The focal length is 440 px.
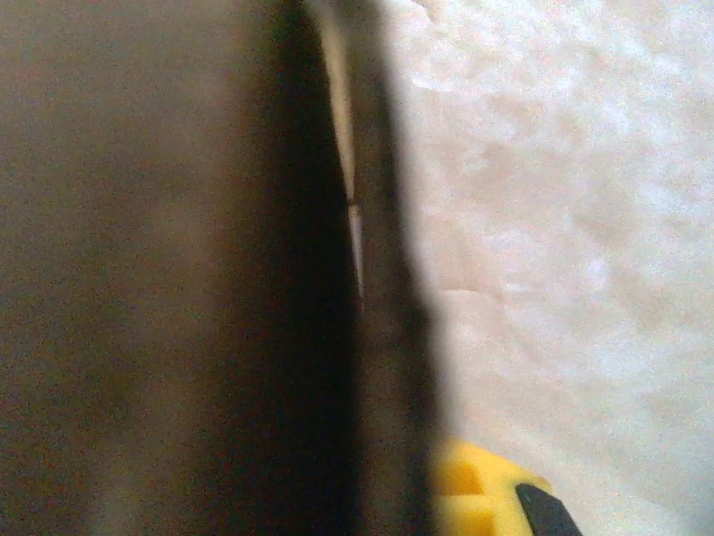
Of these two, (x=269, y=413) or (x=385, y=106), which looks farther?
(x=385, y=106)

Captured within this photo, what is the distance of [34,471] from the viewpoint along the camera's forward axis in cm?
18.2

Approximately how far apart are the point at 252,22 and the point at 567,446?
0.278 m

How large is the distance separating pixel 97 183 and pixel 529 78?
24.1cm

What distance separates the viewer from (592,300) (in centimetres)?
21.3

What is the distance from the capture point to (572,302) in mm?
212

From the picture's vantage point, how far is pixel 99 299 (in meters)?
0.205

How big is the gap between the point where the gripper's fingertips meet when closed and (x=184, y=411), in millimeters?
127

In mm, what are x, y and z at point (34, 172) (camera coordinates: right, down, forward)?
(-166, -52, 223)

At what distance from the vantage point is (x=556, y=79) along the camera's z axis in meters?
0.249

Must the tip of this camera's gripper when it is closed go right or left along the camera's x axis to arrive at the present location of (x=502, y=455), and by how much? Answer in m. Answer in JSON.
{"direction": "right", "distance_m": 0.063}

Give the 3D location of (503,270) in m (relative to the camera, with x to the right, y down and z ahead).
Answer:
(0.072, -0.001, 0.215)

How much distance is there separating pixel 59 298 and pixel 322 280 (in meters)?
0.124

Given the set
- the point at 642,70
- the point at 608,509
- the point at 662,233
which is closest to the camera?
the point at 608,509

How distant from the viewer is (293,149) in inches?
9.12

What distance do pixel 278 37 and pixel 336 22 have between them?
0.115 feet

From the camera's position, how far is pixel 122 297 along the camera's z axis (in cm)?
20.6

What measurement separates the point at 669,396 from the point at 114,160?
0.973 feet

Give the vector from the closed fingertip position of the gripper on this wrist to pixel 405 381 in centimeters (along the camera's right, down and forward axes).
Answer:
(2.1, 1.4, 10.5)

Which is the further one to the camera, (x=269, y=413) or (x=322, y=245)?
(x=322, y=245)

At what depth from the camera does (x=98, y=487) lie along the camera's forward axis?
18.1 cm

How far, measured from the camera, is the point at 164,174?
8.89 inches

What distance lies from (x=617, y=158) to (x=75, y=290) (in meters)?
0.285

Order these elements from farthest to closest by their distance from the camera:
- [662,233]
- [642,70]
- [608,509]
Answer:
[642,70] → [662,233] → [608,509]

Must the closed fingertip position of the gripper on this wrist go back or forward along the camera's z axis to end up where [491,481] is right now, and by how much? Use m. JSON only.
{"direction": "back", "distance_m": 0.026}

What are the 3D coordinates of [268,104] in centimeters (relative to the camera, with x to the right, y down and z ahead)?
(-4.9, -9.2, 23.9)

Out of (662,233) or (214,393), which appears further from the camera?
(662,233)
